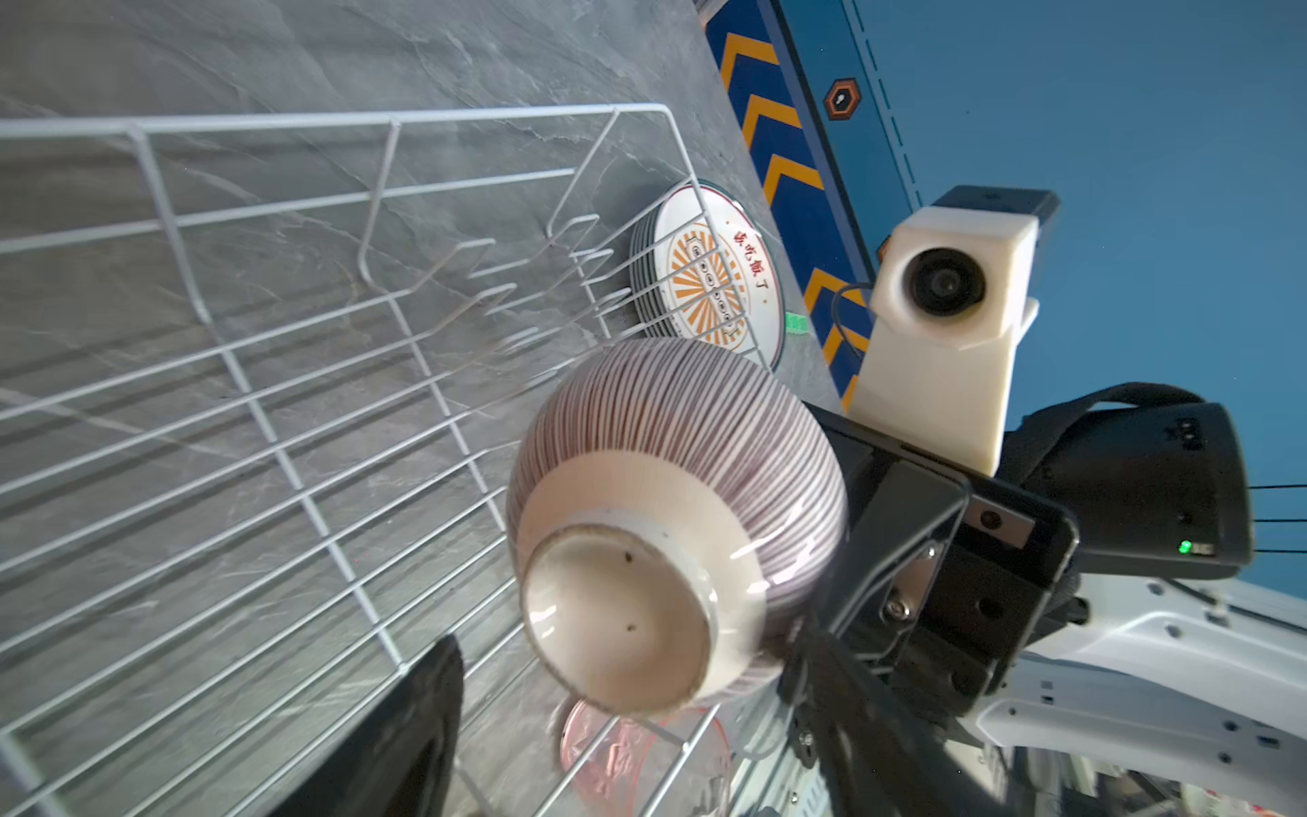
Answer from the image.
**Judging by the image, how wide do you think the striped bowl is?
Options: 8.2 centimeters | 4.5 centimeters | 15.0 centimeters**
8.2 centimeters

**Give me the range from the camera to the striped bowl.
Options: 10.4 centimeters | 45.4 centimeters | 21.7 centimeters**
10.4 centimeters

